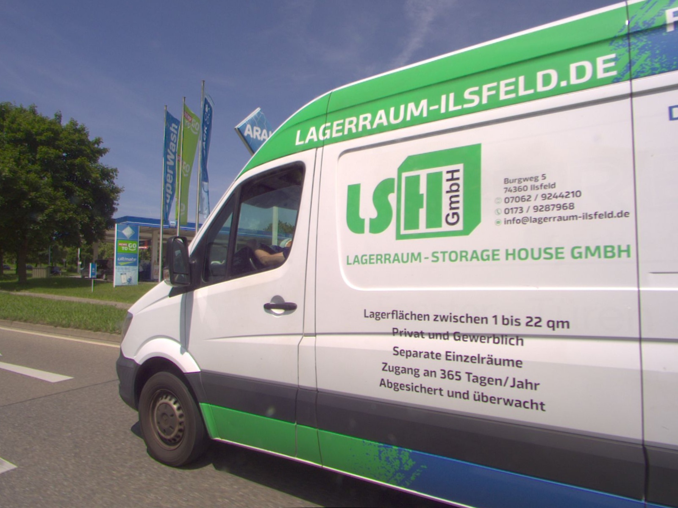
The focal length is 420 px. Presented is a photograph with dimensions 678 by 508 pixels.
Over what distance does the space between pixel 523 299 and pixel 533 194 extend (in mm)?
456

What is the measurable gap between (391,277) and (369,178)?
0.55 meters

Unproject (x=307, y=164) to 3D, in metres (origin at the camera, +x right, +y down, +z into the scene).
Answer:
(-0.20, -0.54, 2.58)

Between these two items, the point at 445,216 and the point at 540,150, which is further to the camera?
the point at 445,216

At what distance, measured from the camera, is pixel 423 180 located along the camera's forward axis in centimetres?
218

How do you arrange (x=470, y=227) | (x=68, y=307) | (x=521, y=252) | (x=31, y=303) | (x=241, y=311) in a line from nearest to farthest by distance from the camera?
(x=521, y=252) → (x=470, y=227) → (x=241, y=311) → (x=68, y=307) → (x=31, y=303)

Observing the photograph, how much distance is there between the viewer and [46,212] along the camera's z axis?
23858 millimetres

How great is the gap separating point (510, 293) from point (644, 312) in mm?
487

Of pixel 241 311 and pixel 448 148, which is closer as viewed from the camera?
pixel 448 148

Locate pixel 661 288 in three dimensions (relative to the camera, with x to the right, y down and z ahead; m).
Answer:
(1.25, 0.13, 1.63)

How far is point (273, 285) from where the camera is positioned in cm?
257

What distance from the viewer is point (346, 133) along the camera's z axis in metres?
2.47

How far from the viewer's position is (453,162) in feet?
6.94

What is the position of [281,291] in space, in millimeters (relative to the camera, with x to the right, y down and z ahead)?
(-353, 219, 2545)

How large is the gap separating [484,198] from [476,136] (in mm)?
308

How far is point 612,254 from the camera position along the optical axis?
1729mm

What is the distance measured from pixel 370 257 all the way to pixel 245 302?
0.92 metres

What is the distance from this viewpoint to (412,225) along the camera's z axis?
85.1 inches

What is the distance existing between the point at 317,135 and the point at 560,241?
149cm

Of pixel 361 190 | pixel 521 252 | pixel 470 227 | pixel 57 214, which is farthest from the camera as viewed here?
pixel 57 214

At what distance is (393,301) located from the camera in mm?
2156

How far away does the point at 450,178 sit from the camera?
2.11 meters

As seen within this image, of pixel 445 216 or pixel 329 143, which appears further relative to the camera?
pixel 329 143
